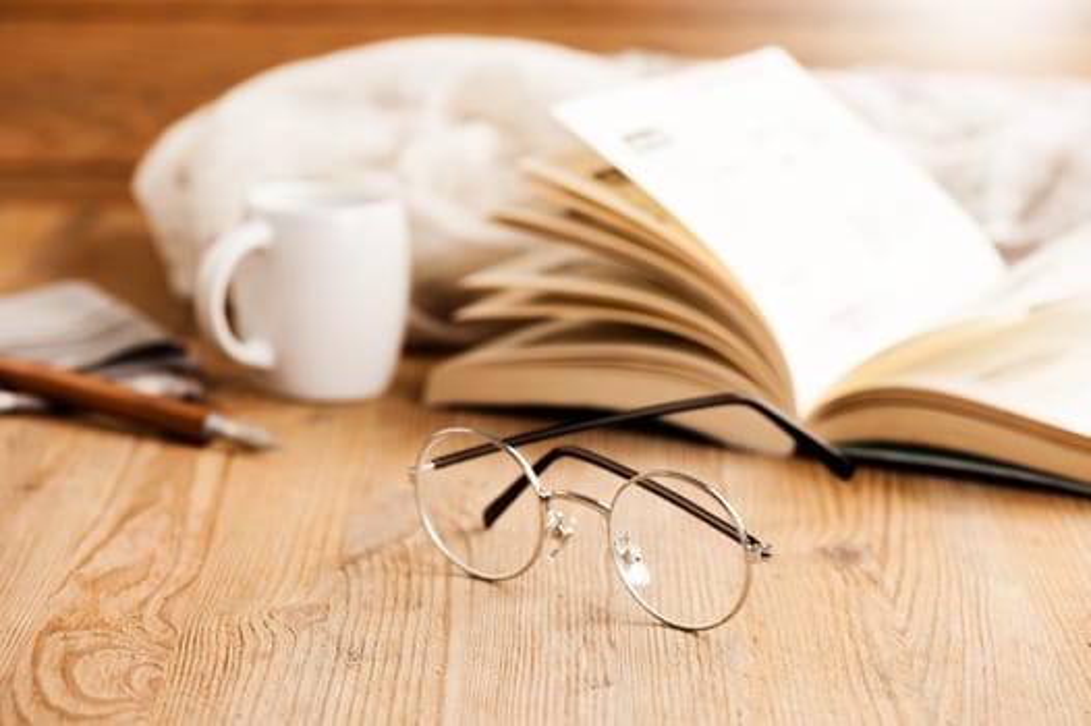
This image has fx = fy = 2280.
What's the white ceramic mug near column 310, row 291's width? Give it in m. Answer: 0.093
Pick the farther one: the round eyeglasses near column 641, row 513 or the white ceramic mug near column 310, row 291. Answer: white ceramic mug
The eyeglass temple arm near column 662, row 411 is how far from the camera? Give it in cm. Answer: 84.6
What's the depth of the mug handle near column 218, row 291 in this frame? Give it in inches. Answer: 38.3
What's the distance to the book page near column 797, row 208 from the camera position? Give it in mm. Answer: 937
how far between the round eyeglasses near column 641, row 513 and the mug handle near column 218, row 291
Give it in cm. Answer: 26.1
